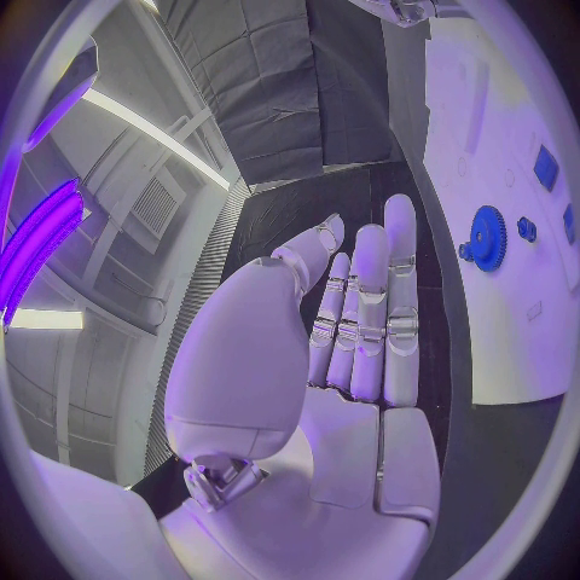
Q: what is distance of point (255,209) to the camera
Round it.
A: 1.3 m
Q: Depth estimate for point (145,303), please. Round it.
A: 1.4 m
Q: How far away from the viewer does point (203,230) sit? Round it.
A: 1.6 m
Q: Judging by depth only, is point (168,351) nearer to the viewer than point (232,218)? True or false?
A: True
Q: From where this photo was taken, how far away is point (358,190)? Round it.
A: 0.9 m
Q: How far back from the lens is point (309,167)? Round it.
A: 1.1 m
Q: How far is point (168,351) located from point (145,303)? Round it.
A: 0.7 m
